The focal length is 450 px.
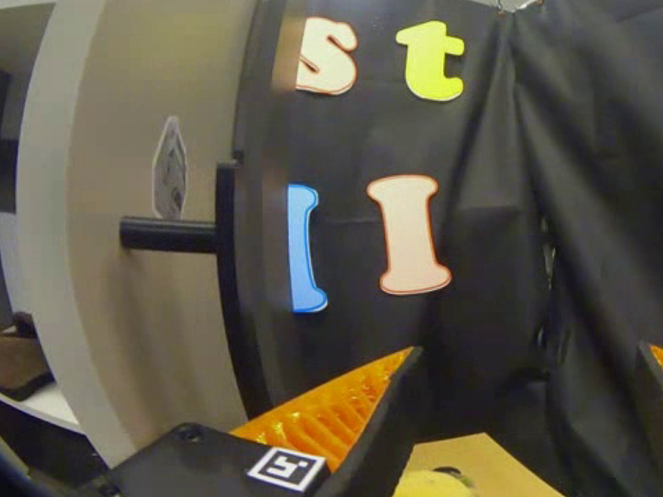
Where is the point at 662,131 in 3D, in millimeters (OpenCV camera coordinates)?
(569, -224, 586)

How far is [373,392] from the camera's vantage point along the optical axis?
5.25 inches

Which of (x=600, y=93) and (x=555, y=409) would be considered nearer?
(x=600, y=93)

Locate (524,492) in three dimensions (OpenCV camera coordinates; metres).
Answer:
(0.275, 0.532, 0.656)

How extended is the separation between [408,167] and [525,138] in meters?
0.313

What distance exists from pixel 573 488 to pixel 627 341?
0.552 metres

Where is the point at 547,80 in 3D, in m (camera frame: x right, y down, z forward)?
(0.502, -0.461, 0.897)

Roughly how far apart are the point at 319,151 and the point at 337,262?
0.313 m

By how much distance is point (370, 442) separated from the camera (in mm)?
106

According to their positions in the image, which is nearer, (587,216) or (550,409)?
(587,216)

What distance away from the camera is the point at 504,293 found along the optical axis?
101.5 cm

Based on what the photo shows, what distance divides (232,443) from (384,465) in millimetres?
43

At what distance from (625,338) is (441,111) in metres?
0.799

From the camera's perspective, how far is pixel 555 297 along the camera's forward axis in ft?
3.177

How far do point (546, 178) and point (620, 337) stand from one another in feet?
1.473

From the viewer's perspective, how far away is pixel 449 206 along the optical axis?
106.6 cm

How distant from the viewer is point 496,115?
1.062 m

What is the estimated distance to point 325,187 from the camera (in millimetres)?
1102

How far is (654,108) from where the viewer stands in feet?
1.963

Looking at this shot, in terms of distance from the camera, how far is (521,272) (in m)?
0.996
